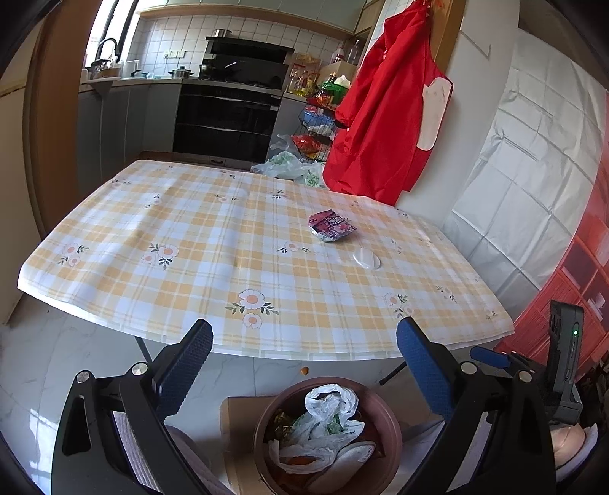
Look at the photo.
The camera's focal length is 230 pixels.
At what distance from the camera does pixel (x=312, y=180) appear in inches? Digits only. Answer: 51.2
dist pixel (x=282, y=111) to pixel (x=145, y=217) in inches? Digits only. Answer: 68.7
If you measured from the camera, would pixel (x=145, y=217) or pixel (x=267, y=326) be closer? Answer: pixel (x=267, y=326)
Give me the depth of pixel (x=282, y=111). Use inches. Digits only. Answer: 67.6
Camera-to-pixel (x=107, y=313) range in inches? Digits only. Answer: 8.9
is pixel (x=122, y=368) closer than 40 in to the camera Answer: Yes
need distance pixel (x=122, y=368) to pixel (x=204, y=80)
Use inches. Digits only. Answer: 80.2
